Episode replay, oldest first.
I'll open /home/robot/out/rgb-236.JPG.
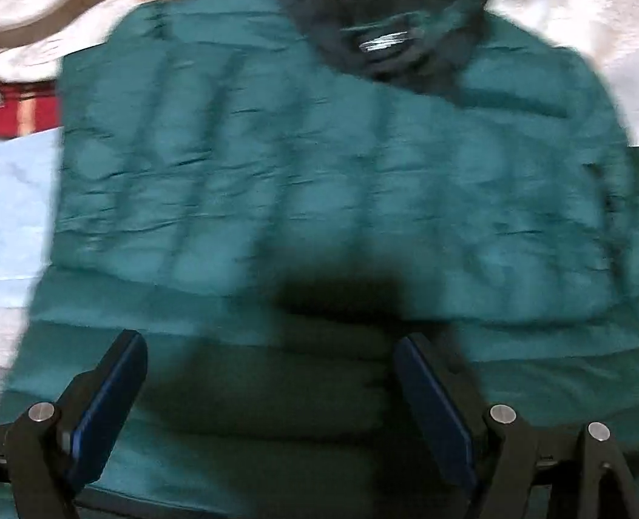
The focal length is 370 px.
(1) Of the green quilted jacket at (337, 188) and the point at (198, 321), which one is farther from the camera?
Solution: the green quilted jacket at (337, 188)
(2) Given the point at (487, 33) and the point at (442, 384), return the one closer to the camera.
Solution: the point at (442, 384)
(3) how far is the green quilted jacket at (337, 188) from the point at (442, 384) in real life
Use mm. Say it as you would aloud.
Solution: one hundred forty-seven millimetres
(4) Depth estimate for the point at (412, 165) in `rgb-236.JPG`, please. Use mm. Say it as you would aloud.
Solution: two hundred twenty-three millimetres
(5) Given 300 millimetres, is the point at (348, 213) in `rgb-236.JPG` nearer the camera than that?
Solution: yes
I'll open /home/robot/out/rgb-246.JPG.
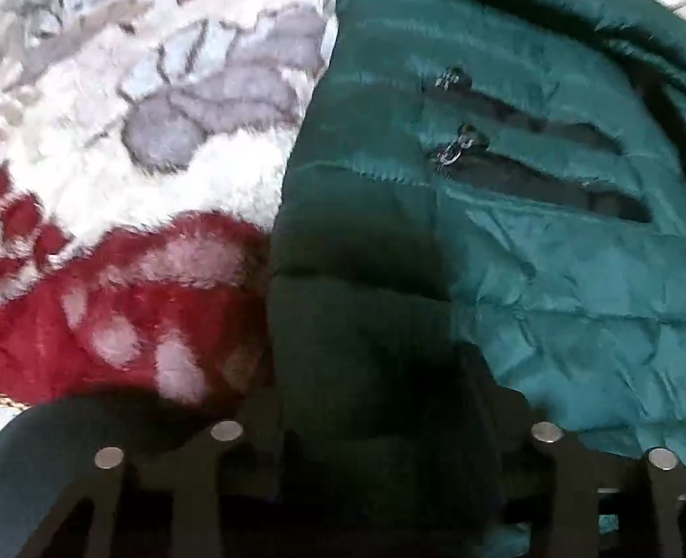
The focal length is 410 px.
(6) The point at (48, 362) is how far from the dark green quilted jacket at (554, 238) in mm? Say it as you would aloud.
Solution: two hundred two millimetres
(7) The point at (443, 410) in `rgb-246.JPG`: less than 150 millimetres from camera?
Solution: yes
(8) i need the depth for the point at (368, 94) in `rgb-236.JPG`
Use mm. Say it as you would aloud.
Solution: two hundred twenty-nine millimetres
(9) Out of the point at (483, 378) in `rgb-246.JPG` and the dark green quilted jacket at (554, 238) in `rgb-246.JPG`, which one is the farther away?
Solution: the dark green quilted jacket at (554, 238) in `rgb-246.JPG`
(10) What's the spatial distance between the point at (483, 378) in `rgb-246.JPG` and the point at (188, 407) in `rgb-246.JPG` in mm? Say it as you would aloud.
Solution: one hundred millimetres
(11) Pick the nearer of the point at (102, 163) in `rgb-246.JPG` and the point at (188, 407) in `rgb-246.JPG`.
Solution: the point at (188, 407) in `rgb-246.JPG`
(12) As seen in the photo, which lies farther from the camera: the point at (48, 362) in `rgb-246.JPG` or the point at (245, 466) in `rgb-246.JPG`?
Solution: the point at (48, 362) in `rgb-246.JPG`
